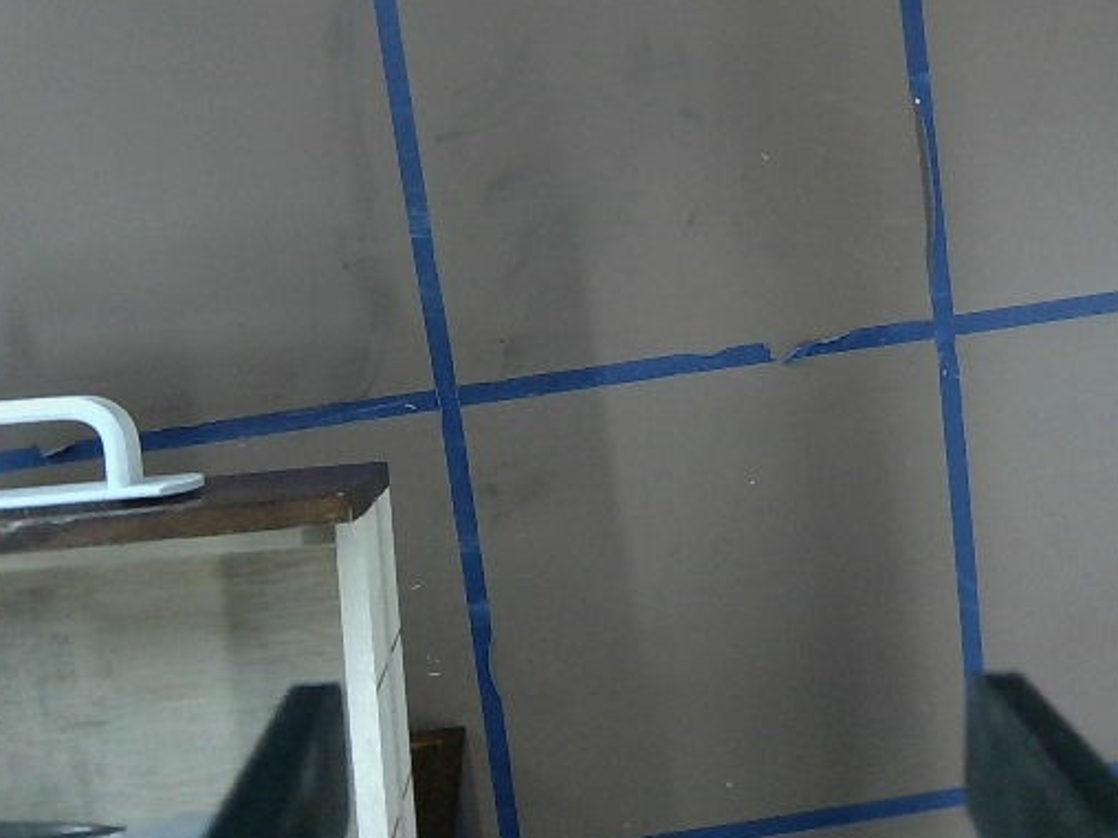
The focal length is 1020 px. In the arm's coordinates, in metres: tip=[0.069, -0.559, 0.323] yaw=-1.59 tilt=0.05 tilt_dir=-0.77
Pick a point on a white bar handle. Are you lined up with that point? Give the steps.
White bar handle: at (124, 480)
Spot straight below the gripper: (576, 411)
Error right in the picture ≈ -0.151 m
Error up in the picture ≈ 0.002 m
Picture right, in the arm's axes = (cos(yaw), sin(yaw)) = (cos(-1.59), sin(-1.59)) = (-0.019, -1.000)
Picture up, in the arm's axes = (-sin(yaw), cos(yaw)) = (1.000, -0.019)
Move = error right × picture right + error up × picture up = -0.151 × (-0.019, -1.000) + 0.002 × (1.000, -0.019) = (0.005, 0.151) m
Goal = tip + move = (0.069, -0.559) + (0.005, 0.151) = (0.074, -0.408) m
Distance to move = √(0.005² + 0.151²) = 0.151 m
Lined up (within 0.02 m)? 0.151 ≥ 0.02, so no
